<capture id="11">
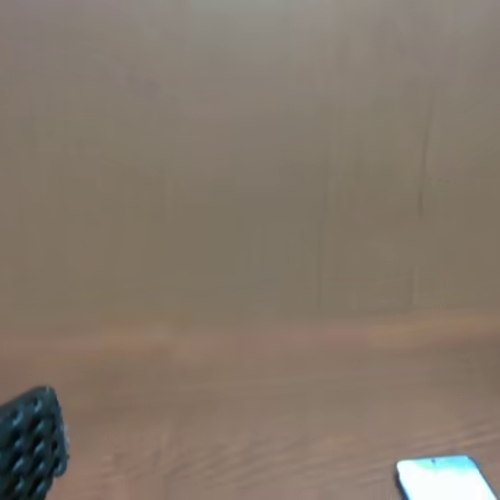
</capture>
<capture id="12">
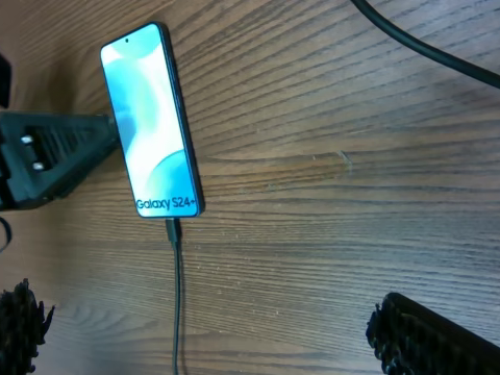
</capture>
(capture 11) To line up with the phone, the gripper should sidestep right.
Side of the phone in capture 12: left.
